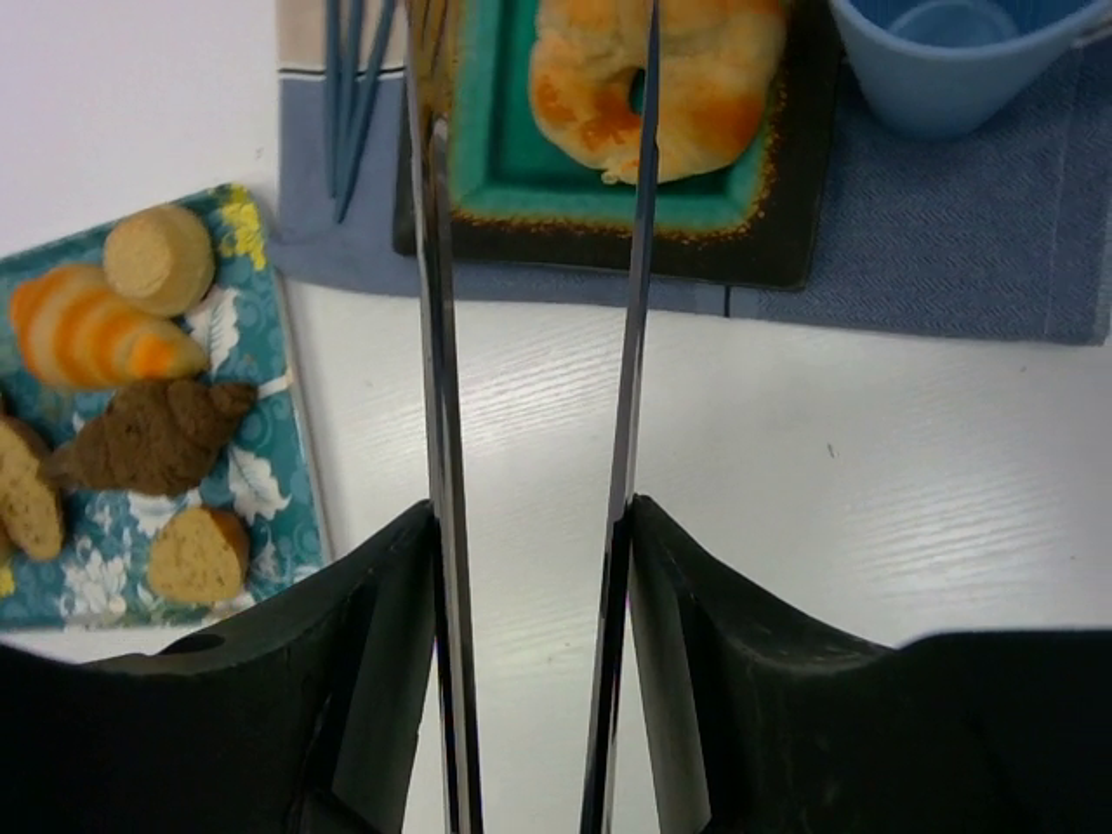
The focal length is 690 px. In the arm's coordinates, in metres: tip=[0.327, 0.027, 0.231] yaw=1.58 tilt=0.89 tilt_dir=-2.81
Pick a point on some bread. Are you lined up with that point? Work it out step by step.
Bread: at (678, 79)
Where the gripper would land if it went straight down: (699, 442)
Gap right in the picture ≈ 0.000 m
Gap up in the picture ≈ 0.154 m
Picture right, in the arm's axes = (cos(yaw), sin(yaw)) = (cos(1.58), sin(1.58)) = (-0.009, 1.000)
Picture up, in the arm's axes = (-sin(yaw), cos(yaw)) = (-1.000, -0.009)
Move = gap right × picture right + gap up × picture up = 0.000 × (-0.009, 1.000) + 0.154 × (-1.000, -0.009) = (-0.154, -0.001) m
New position = tip + move = (0.327, 0.027) + (-0.154, -0.001) = (0.173, 0.026) m
Length of the move = √((-0.154)² + (-0.001)²) = 0.154 m
Lined up (within 0.02 m)? 0.154 ≥ 0.02, so no
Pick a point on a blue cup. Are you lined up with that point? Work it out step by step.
Blue cup: at (947, 61)
Where the gripper would land if it went straight down: (699, 442)
Gap right in the picture ≈ 0.089 m
Gap up in the picture ≈ 0.113 m
Picture right, in the arm's axes = (cos(yaw), sin(yaw)) = (cos(1.58), sin(1.58)) = (-0.009, 1.000)
Picture up, in the arm's axes = (-sin(yaw), cos(yaw)) = (-1.000, -0.009)
Move = gap right × picture right + gap up × picture up = 0.089 × (-0.009, 1.000) + 0.113 × (-1.000, -0.009) = (-0.114, 0.088) m
New position = tip + move = (0.327, 0.027) + (-0.114, 0.088) = (0.213, 0.115) m
Length of the move = √((-0.114)² + 0.088²) = 0.144 m
Lined up (within 0.02 m)? 0.144 ≥ 0.02, so no
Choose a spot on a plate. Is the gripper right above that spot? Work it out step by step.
Plate: at (496, 157)
Where the gripper would land if it went straight down: (699, 442)
Gap right in the picture ≈ -0.094 m
Gap up in the picture ≈ 0.141 m
Picture right, in the arm's axes = (cos(yaw), sin(yaw)) = (cos(1.58), sin(1.58)) = (-0.009, 1.000)
Picture up, in the arm's axes = (-sin(yaw), cos(yaw)) = (-1.000, -0.009)
Move = gap right × picture right + gap up × picture up = -0.094 × (-0.009, 1.000) + 0.141 × (-1.000, -0.009) = (-0.140, -0.095) m
New position = tip + move = (0.327, 0.027) + (-0.140, -0.095) = (0.187, -0.068) m
Length of the move = √((-0.140)² + (-0.095)²) = 0.169 m
Lined up (within 0.02 m)? 0.169 ≥ 0.02, so no
